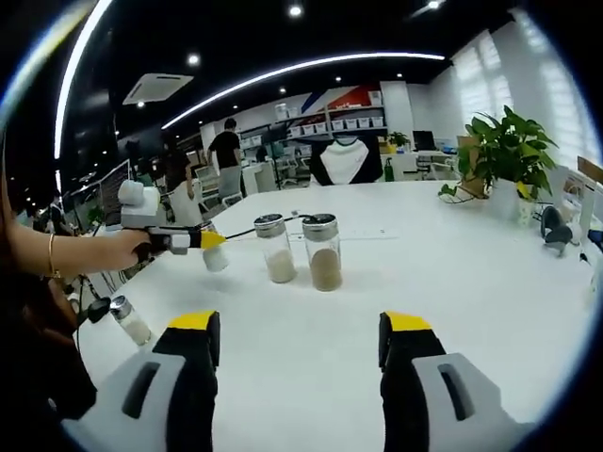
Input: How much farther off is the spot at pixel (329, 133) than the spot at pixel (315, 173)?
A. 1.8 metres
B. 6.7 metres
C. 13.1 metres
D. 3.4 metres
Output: D
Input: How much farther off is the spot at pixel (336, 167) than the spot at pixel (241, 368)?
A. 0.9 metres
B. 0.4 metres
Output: A
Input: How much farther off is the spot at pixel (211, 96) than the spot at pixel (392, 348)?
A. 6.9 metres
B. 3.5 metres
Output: B
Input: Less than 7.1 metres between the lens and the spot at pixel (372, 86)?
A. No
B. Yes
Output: B
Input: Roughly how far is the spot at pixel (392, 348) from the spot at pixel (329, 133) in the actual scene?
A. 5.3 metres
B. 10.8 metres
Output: A
